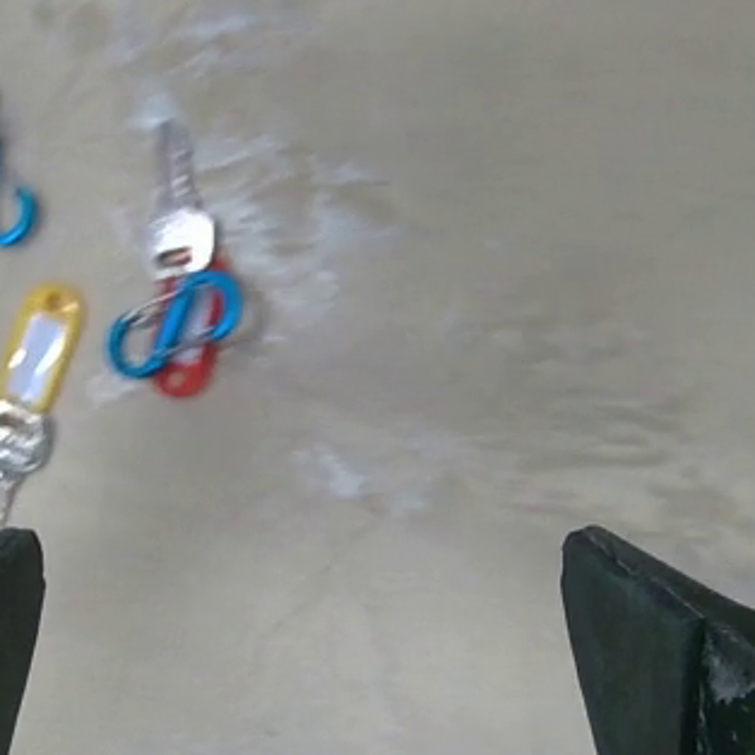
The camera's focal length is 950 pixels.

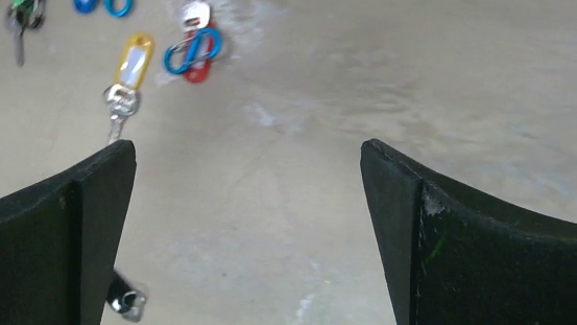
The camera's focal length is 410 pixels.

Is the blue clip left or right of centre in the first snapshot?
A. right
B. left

B. left

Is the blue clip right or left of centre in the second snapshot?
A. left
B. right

A. left

